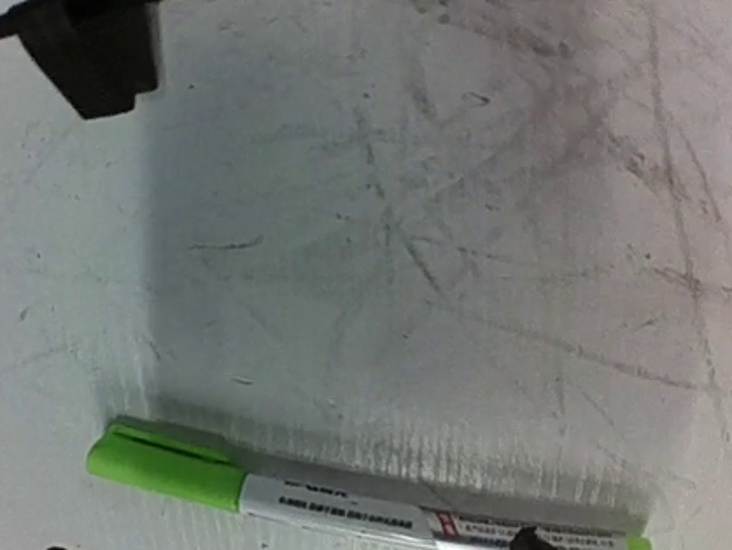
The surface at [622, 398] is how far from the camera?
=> 13 cm
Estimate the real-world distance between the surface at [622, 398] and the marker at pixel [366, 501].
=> 6 cm
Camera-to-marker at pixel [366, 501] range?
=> 14 cm
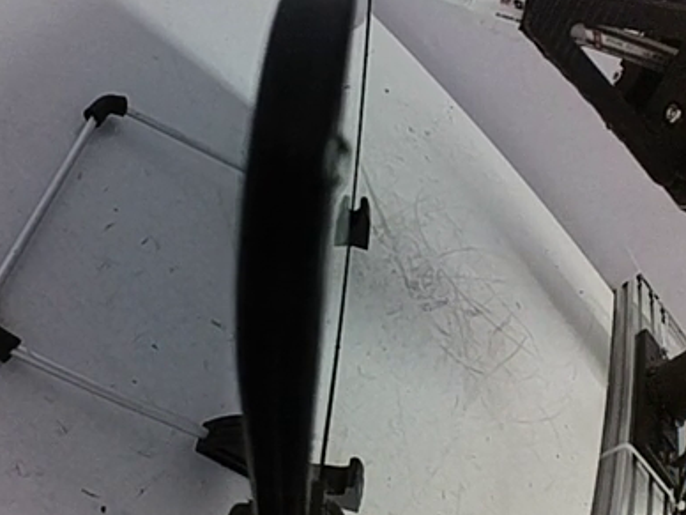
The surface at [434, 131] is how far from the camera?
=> 57 cm
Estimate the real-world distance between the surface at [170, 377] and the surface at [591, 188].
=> 57 cm
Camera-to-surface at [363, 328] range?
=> 34 cm
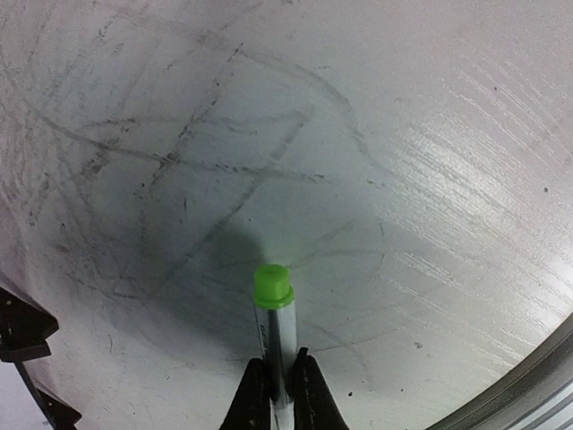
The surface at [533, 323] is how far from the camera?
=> 8 cm
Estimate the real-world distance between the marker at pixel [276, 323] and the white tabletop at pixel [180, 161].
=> 5 cm
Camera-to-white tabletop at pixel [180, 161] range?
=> 8 cm
